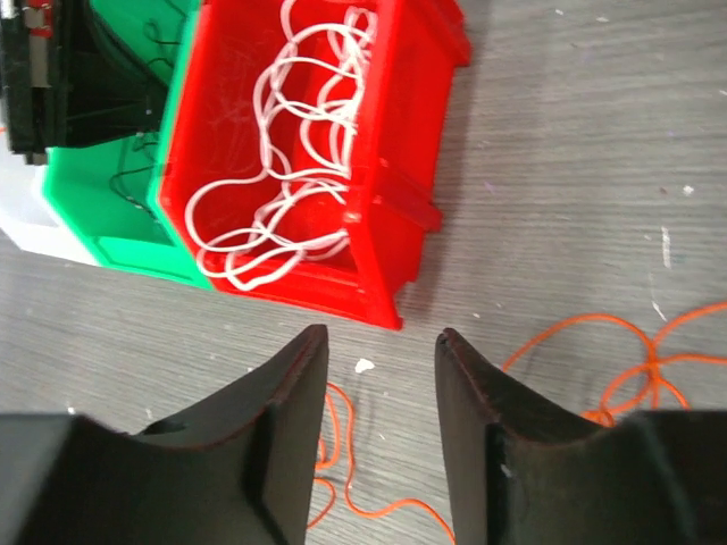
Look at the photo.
measured depth of pixel x=342, y=469 (centimetres): 26.1
farther of pixel x=48, y=97 and pixel x=64, y=182: pixel x=64, y=182
nearer of pixel x=76, y=425 and pixel x=486, y=36: pixel x=76, y=425
